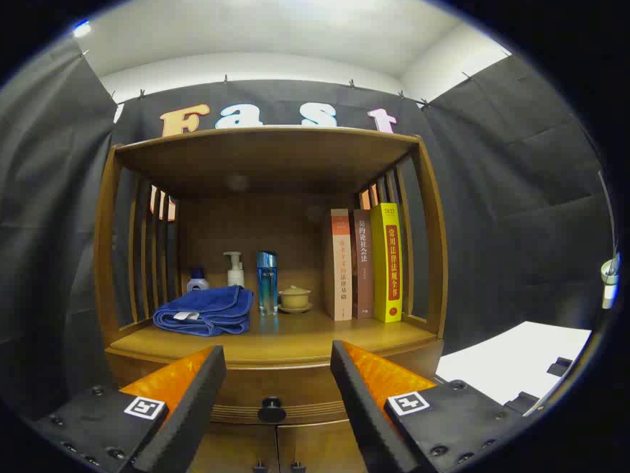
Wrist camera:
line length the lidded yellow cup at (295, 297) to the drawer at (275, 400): 12.9 inches.
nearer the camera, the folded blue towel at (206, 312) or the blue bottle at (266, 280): The folded blue towel.
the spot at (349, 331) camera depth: 16.1 inches.
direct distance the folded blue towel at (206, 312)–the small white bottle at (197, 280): 8.6 inches.
